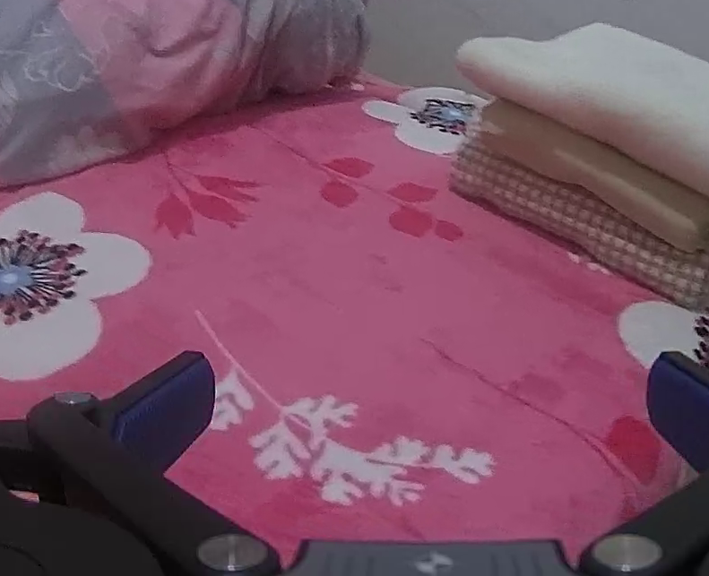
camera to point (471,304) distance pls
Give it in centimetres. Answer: 50.8 cm
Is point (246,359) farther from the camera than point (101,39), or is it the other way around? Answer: Point (101,39)
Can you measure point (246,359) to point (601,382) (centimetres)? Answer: 24.1 cm
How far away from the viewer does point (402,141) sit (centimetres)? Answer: 78.8 cm
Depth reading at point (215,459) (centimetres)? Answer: 36.1 cm
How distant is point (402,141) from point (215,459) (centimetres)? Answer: 52.4 cm
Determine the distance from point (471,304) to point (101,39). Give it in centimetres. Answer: 45.7 cm
